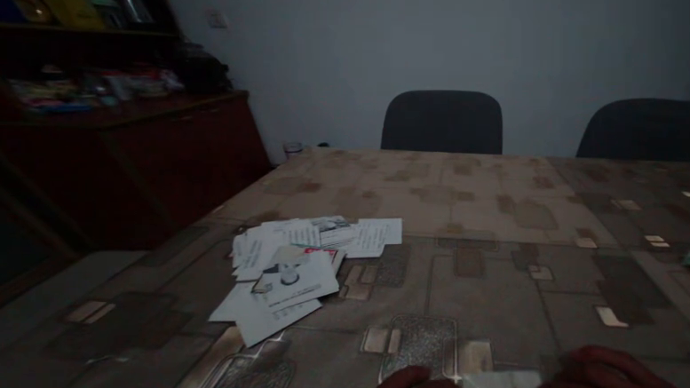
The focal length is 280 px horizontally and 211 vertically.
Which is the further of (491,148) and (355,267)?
(491,148)

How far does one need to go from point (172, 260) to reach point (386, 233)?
282mm

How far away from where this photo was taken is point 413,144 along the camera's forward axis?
0.901 metres

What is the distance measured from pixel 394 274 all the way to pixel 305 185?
330mm

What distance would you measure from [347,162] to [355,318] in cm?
44.9

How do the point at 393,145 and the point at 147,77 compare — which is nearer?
the point at 393,145

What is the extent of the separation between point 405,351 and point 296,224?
254 mm

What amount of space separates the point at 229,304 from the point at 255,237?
0.115 metres

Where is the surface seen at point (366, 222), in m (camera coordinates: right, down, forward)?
(0.038, 0.058, 0.458)

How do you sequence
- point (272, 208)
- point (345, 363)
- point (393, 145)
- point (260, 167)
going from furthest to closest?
1. point (260, 167)
2. point (393, 145)
3. point (272, 208)
4. point (345, 363)

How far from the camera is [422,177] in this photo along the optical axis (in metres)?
0.574

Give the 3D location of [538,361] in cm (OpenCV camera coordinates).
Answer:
(16.9, 19.8, 23.1)

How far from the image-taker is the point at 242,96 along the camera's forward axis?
5.656ft

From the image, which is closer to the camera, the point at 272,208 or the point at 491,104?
the point at 272,208

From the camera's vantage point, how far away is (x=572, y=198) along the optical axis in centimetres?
42.0

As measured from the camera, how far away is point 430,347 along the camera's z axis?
27.0 cm

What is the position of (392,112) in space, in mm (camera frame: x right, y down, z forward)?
(154, -360, 898)

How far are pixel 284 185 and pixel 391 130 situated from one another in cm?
47.9

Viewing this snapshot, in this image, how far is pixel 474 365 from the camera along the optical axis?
0.245 meters

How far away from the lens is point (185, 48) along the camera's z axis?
61.09 inches

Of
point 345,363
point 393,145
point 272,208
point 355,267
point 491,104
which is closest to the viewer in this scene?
point 345,363

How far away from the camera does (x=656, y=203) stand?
36.7cm

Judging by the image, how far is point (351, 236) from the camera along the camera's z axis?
0.425 metres
